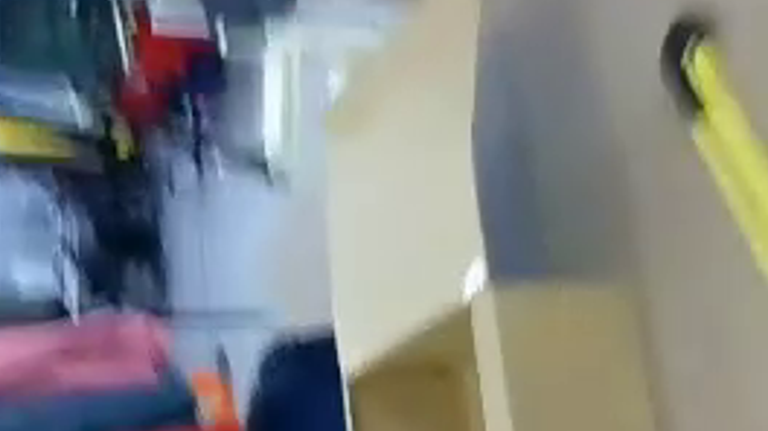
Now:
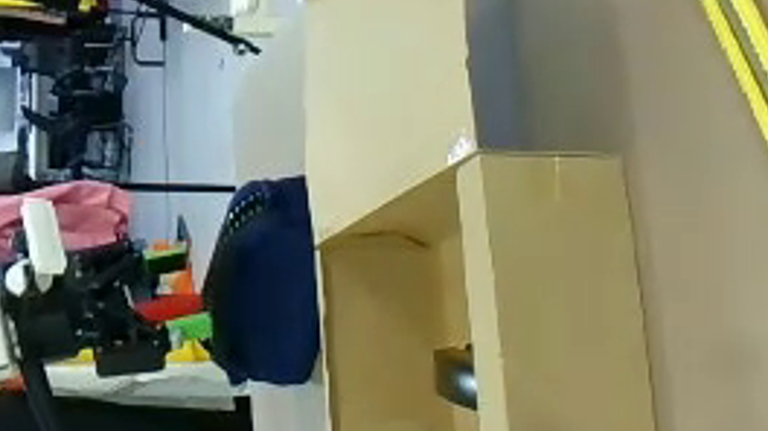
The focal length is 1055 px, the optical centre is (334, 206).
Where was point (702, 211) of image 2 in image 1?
[703, 331]
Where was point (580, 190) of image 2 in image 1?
[589, 318]
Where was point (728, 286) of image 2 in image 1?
[730, 401]
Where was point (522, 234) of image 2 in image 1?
[534, 361]
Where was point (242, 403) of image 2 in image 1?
out of view
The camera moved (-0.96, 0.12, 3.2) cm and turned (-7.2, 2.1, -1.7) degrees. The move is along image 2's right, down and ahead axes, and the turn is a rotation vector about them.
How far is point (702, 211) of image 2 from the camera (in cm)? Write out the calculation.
Match in image 1: (703, 331)
Lens distortion: too large to triangulate
Depth ≈ 46.4 cm
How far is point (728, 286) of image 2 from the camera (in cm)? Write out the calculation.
Match in image 1: (730, 401)
Lens distortion: too large to triangulate
Depth ≈ 44.6 cm
